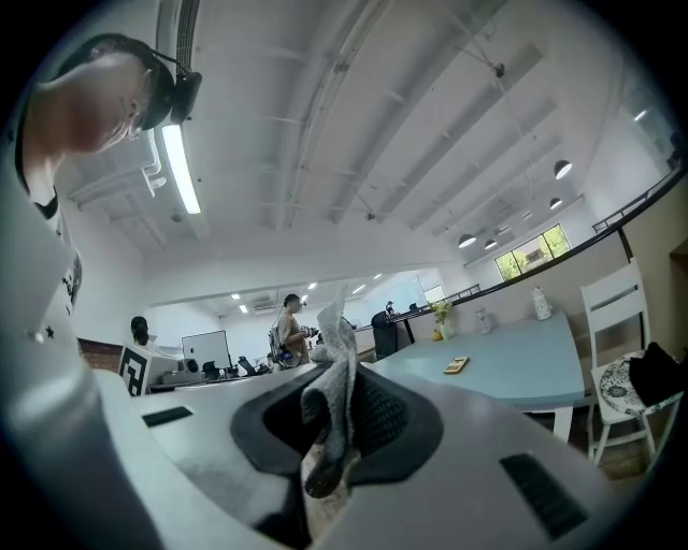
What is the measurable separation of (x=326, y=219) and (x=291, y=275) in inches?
62.89

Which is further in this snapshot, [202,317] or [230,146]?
[202,317]

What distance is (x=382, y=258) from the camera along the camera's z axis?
3921 mm

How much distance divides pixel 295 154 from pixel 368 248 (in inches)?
100.60

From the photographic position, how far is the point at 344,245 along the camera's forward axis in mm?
3602

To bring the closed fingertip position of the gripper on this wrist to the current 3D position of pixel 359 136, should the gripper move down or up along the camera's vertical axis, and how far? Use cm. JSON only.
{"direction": "up", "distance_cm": 226.5}

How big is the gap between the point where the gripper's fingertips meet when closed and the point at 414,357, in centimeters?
111.5

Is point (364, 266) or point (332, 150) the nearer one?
point (332, 150)

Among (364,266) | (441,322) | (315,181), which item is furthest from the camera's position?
(364,266)

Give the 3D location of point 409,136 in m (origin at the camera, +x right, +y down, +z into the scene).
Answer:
(1.114, -2.498, 2.183)

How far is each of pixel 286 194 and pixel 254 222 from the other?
41.48 inches

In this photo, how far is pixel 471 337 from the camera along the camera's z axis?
0.885 meters

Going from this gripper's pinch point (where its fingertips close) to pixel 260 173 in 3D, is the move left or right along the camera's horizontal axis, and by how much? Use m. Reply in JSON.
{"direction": "left", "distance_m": 1.281}

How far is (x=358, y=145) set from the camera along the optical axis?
2.176 m

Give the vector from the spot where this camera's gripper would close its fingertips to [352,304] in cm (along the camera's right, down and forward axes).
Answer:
(21.6, 69.3, 475.8)

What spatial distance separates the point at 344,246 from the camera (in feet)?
11.799

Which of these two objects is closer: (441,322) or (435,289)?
(441,322)

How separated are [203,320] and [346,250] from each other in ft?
16.613

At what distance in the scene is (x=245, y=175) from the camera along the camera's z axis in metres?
1.980

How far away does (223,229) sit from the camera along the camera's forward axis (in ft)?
8.804

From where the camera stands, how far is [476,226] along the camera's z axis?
15.732 ft

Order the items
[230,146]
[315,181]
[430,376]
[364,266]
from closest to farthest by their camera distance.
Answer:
[430,376] < [230,146] < [315,181] < [364,266]

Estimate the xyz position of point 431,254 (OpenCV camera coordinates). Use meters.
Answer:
(2.788, -0.836, 4.848)

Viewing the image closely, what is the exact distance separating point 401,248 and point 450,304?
3.535 m

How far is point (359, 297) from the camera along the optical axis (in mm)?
5017

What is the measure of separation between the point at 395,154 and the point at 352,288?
371.3cm

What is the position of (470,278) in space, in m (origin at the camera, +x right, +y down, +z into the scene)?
(4.705, -0.046, 5.235)
